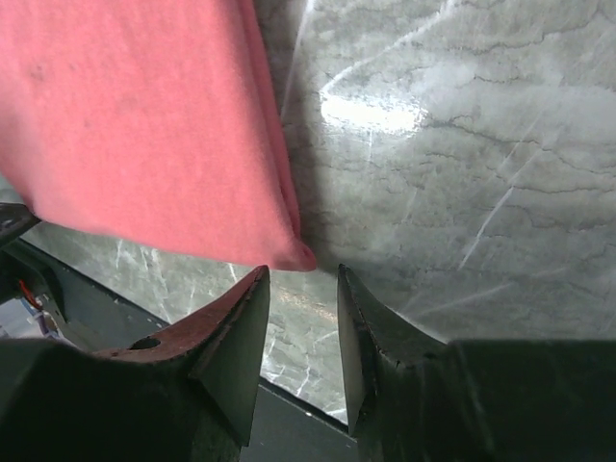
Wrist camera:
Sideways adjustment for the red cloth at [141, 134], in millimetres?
Left 69 mm.

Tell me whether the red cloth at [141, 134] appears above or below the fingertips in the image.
Above.

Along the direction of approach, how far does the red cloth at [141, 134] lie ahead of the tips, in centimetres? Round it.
Approximately 5 cm.

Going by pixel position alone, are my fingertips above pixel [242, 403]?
Yes.

